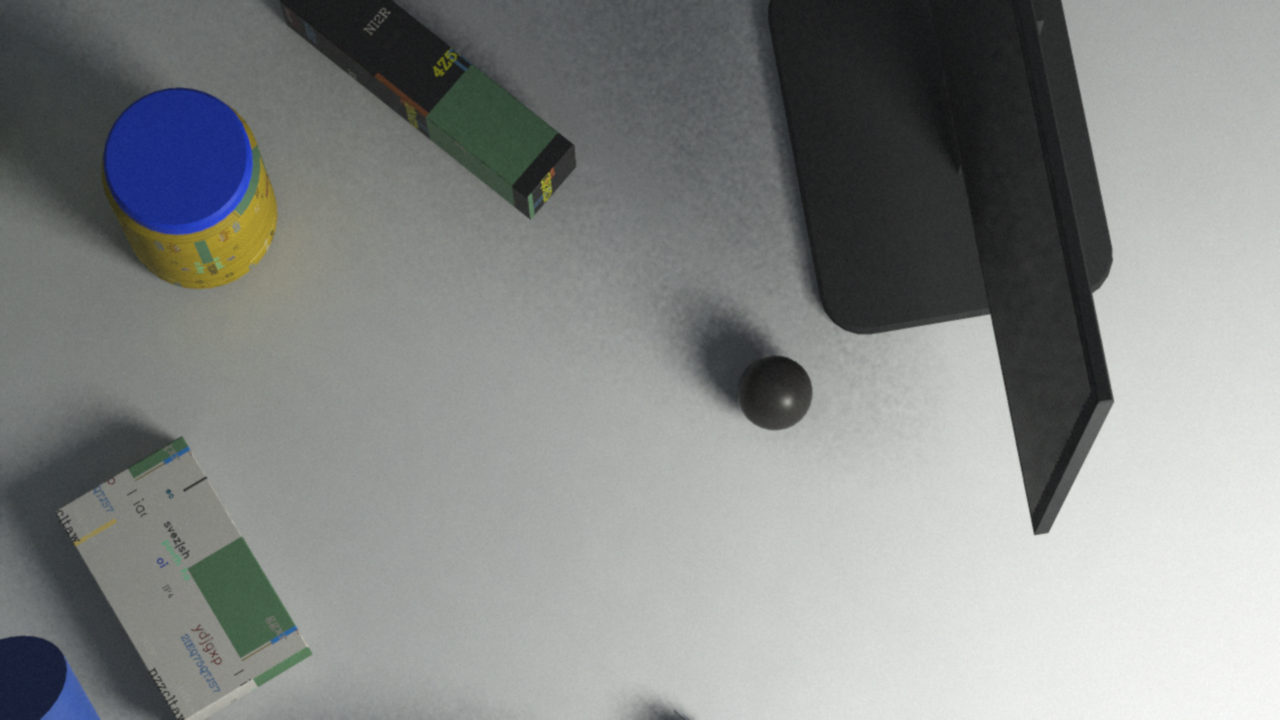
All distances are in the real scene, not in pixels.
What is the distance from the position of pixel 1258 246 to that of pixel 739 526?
0.341 metres

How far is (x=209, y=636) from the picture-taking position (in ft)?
7.220

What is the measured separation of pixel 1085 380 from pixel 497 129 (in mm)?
520

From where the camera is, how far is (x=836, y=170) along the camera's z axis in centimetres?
227.8

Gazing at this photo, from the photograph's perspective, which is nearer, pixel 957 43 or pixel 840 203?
pixel 957 43

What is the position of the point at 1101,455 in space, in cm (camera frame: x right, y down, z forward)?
(26.2, 5.4, 224.9)

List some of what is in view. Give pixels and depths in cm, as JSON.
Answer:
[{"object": "jar", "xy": [189, 188], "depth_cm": 215.8}]

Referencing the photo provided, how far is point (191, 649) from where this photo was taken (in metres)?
2.199

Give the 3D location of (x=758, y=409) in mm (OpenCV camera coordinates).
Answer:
(66, 28, 2220)

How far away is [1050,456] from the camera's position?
6.577ft

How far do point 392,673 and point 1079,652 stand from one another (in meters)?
0.386

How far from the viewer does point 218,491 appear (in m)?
2.247

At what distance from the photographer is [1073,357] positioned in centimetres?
186.5

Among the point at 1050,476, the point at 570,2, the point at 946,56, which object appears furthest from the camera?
the point at 570,2

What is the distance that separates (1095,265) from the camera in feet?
7.428

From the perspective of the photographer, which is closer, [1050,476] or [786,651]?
[1050,476]

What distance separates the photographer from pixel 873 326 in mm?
2257

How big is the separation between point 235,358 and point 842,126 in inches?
14.72
